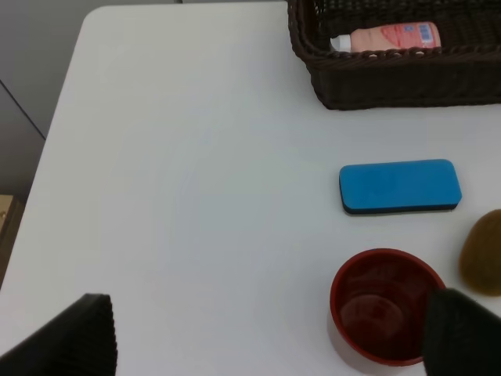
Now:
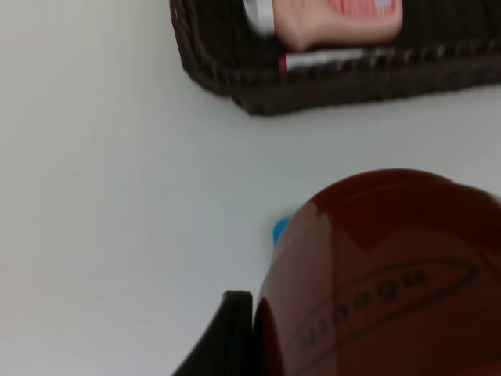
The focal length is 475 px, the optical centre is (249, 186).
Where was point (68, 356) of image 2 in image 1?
[185, 259]
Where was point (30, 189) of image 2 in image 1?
[174, 150]
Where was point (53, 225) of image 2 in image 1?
[186, 173]
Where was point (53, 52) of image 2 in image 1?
[202, 71]
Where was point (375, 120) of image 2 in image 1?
[424, 127]
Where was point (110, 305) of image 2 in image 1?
[220, 229]
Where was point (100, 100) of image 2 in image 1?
[229, 100]
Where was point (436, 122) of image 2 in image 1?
[471, 132]
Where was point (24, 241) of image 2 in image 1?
[165, 182]
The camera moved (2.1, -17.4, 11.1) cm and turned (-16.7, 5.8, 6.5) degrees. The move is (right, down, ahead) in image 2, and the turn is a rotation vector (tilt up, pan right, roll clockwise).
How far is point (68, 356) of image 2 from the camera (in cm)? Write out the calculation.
In image 1: (185, 259)
Lens distortion: small
Corrected for the turn = (185, 259) rotated by (16.7, -5.8, -6.5) degrees = (136, 130)
Parallax in y = 130 - 356 = -226 px
Pixels from centre = 130 - 186 = -56 px
Depth = (focal length × move down - pixels from centre × move ahead) / parallax = (475 × (-17.4) - (-56) × 11.1) / (-226) = (-8265 - (-621.6)) / (-226) = -7643.4 / (-226) = 33.8 cm
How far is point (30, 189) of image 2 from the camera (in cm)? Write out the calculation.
In image 1: (174, 150)
Lens distortion: small
Corrected for the turn = (174, 150) rotated by (16.7, -5.8, -6.5) degrees = (104, 14)
Parallax in y = 14 - 189 = -175 px
Pixels from centre = 14 - 186 = -172 px
Depth = (focal length × move down - pixels from centre × move ahead) / parallax = (475 × (-17.4) - (-172) × 11.1) / (-175) = (-8265 - (-1909.2)) / (-175) = -6355.8 / (-175) = 36.3 cm
